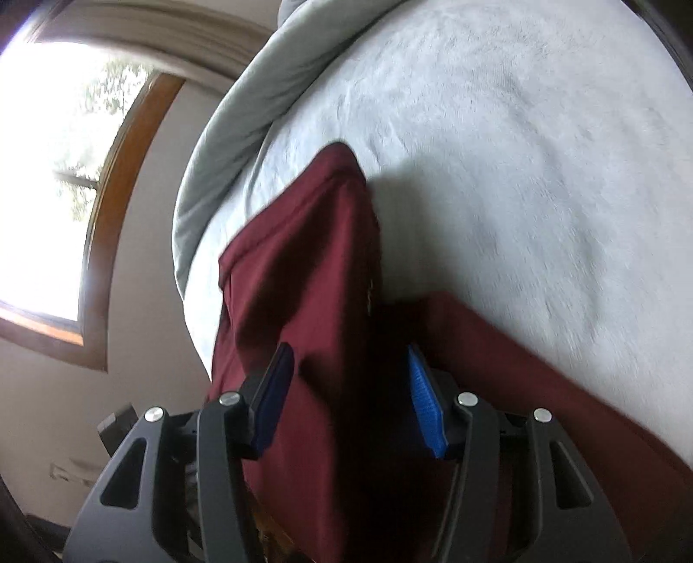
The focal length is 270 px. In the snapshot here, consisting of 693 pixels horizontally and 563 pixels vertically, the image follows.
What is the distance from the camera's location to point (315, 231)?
16.8cm

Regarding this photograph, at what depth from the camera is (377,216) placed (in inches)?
7.26

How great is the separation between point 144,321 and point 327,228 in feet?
4.161

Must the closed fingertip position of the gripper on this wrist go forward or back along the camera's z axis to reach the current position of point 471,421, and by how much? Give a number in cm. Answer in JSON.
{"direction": "back", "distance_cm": 6.2}

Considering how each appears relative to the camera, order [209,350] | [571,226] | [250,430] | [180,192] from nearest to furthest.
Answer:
[250,430]
[571,226]
[209,350]
[180,192]

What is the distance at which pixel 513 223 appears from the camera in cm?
11.7

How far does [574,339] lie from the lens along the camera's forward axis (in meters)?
0.082

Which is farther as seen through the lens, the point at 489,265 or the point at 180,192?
the point at 180,192

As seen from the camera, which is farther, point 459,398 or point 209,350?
point 209,350

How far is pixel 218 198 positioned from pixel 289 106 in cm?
24.4

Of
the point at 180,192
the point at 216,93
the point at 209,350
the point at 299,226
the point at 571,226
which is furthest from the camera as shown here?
the point at 216,93

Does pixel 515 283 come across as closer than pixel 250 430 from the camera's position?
No

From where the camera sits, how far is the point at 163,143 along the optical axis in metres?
0.816

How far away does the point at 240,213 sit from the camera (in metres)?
0.393

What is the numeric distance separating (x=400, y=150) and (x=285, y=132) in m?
0.280

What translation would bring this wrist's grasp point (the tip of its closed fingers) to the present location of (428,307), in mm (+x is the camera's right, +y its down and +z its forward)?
(40, -24, 3)

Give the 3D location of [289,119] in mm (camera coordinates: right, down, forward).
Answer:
(-103, -285, 395)

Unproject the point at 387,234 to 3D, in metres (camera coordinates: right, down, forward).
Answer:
(0.026, -0.033, 0.174)

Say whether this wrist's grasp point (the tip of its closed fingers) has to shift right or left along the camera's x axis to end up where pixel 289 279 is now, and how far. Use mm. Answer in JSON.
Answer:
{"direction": "left", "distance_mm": 39}

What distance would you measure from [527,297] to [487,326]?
24 millimetres

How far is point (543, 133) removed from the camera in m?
0.108

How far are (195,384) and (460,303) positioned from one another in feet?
4.974

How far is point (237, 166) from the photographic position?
18.55 inches

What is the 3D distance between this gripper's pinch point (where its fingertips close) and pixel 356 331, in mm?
14

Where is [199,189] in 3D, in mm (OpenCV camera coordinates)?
(-314, -199, 475)

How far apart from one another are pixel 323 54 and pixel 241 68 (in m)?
0.749

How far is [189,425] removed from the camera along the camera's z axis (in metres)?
0.068
